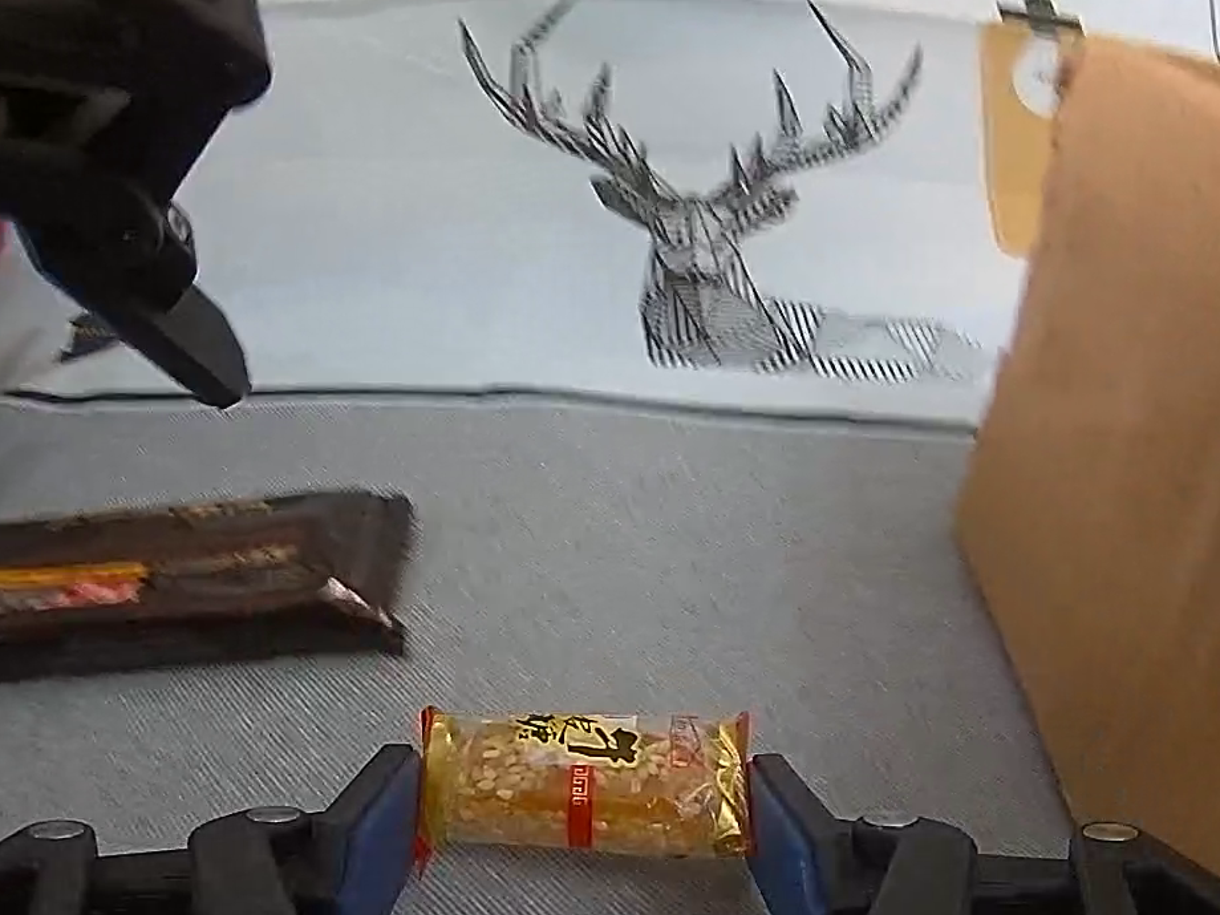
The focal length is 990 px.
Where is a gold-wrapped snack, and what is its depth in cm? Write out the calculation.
Location: (611, 784)
Edges: (584, 847), (586, 715)
Size in the image = sqrt((586 - 584)^2 + (847 - 715)^2) = 132 px
Real size ≈ 1.9 cm
Distance from the camera = focal length * real size / size in the image = 990 * 1.9 / 132 = 14.2 cm
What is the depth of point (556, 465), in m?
0.26
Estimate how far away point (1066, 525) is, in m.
0.18
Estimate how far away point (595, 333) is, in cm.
32.9
